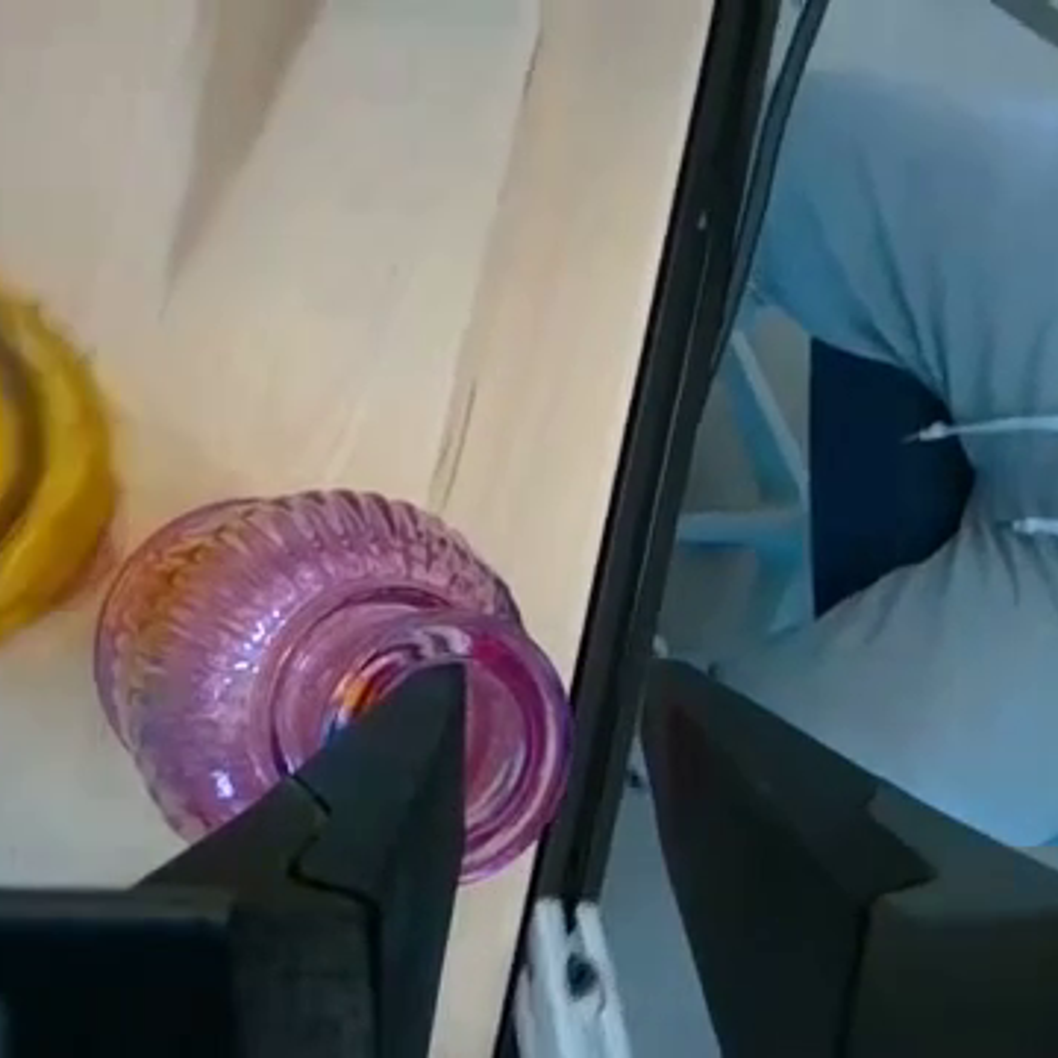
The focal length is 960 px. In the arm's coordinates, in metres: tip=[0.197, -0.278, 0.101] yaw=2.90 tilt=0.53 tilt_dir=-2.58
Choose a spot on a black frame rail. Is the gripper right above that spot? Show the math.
Black frame rail: pixel (665, 530)
Spot straight below the gripper: (338, 634)
Offset right in the picture ≈ 0.084 m
Offset up in the picture ≈ 0.025 m
Picture right, in the arm's axes = (cos(yaw), sin(yaw)) = (cos(2.90), sin(2.90)) = (-0.971, 0.239)
Picture up, in the arm's axes = (-sin(yaw), cos(yaw)) = (-0.239, -0.971)
Move = offset right × picture right + offset up × picture up = 0.084 × (-0.971, 0.239) + 0.025 × (-0.239, -0.971) = (-0.088, -0.004) m
Goal = tip + move = (0.197, -0.278) + (-0.088, -0.004) = (0.109, -0.282) m
Length of the move = √((-0.088)² + (-0.004)²) = 0.088 m
Lined up (within 0.02 m)? 0.088 ≥ 0.02, so no
